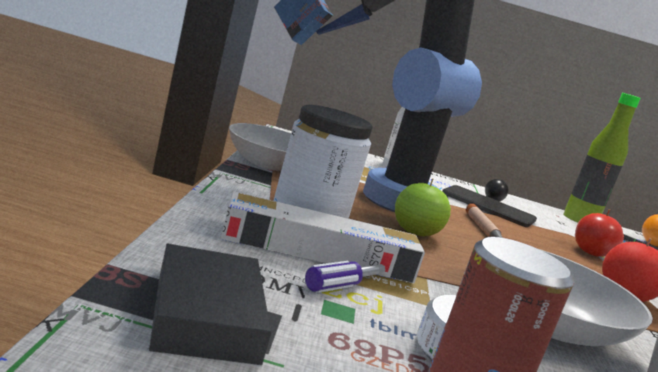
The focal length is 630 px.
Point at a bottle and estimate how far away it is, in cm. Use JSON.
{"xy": [602, 163], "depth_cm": 106.3}
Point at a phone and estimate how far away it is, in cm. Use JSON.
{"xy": [490, 205], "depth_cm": 99.7}
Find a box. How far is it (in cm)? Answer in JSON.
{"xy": [303, 17], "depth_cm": 103.2}
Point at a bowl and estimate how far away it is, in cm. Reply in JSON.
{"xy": [263, 138], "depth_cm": 94.9}
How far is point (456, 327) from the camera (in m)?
0.41
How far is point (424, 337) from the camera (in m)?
0.50
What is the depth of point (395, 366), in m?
0.47
